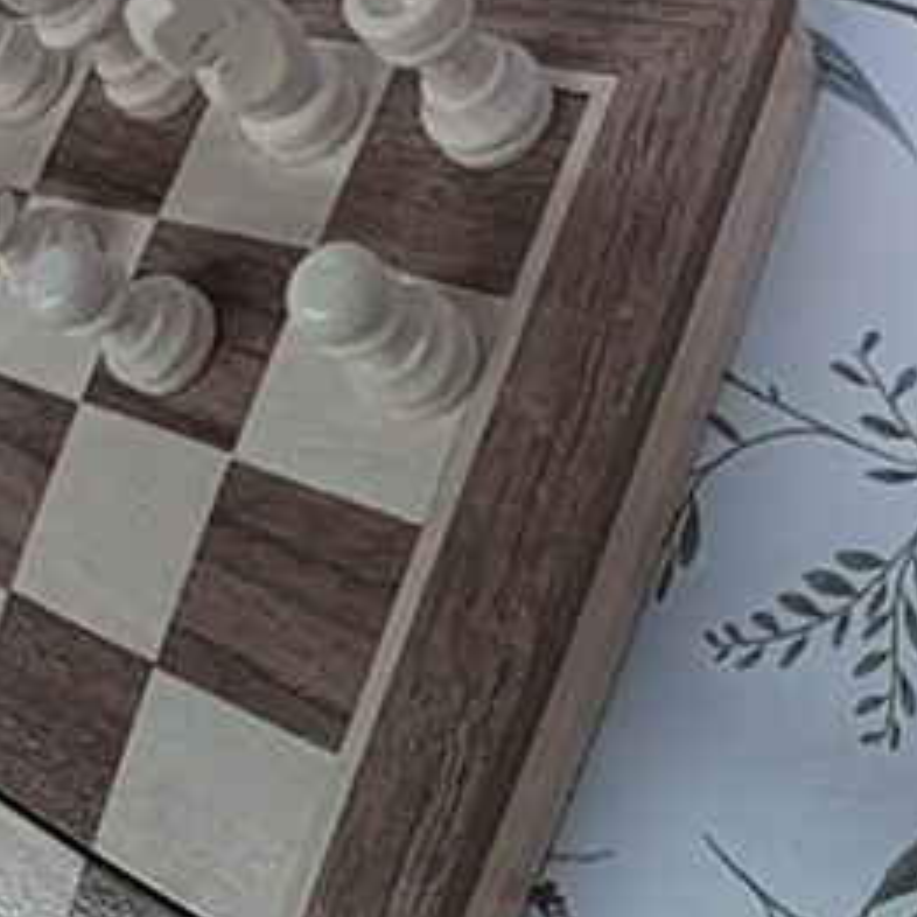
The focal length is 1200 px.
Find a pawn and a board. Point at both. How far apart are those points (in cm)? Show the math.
Pawn: pixel (404, 341), depth: about 13.4 cm
Board: pixel (264, 645), depth: about 14.8 cm
Offset in the image plane: about 4.1 cm
Depth offset = 14.8 - 13.4 = 1.4 cm
Distance = sqrt(offset in the image plane^2 + depth offset^2) = sqrt(4.1^2 + 1.4^2) = 4.3 cm
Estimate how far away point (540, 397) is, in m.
0.141
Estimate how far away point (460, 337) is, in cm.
14.1
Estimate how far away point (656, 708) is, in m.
0.154
